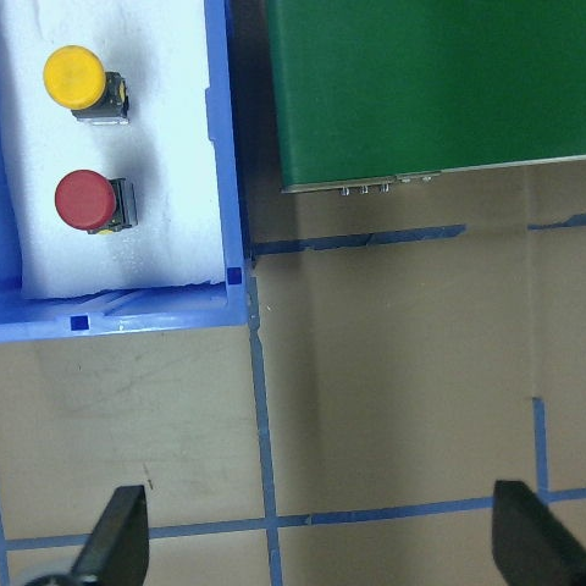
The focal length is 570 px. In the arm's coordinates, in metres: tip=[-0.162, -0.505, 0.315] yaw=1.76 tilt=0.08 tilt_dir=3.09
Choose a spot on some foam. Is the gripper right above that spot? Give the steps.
Foam: at (150, 42)
Where the gripper would land: (282, 347)
Gap right in the picture ≈ -0.096 m
Gap up in the picture ≈ 0.241 m
Picture right, in the arm's axes = (cos(yaw), sin(yaw)) = (cos(1.76), sin(1.76)) = (-0.188, 0.982)
Picture up, in the arm's axes = (-sin(yaw), cos(yaw)) = (-0.982, -0.188)
Move = gap right · picture right + gap up · picture up = -0.096 · (-0.188, 0.982) + 0.241 · (-0.982, -0.188) = (-0.219, -0.140) m
Target = tip + move = (-0.162, -0.505) + (-0.219, -0.140) = (-0.381, -0.645) m
Distance to move = √((-0.219)² + (-0.140)²) = 0.260 m
Lined up (within 0.02 m)? 0.260 ≥ 0.02, so no
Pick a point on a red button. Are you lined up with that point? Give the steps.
Red button: at (86, 202)
Where the gripper would land: (282, 347)
Gap right in the picture ≈ -0.127 m
Gap up in the picture ≈ 0.112 m
Picture right, in the arm's axes = (cos(yaw), sin(yaw)) = (cos(1.76), sin(1.76)) = (-0.188, 0.982)
Picture up, in the arm's axes = (-sin(yaw), cos(yaw)) = (-0.982, -0.188)
Move = gap right · picture right + gap up · picture up = -0.127 · (-0.188, 0.982) + 0.112 · (-0.982, -0.188) = (-0.086, -0.146) m
Target = tip + move = (-0.162, -0.505) + (-0.086, -0.146) = (-0.248, -0.651) m
Distance to move = √((-0.086)² + (-0.146)²) = 0.169 m
Lined up (within 0.02 m)? 0.169 ≥ 0.02, so no
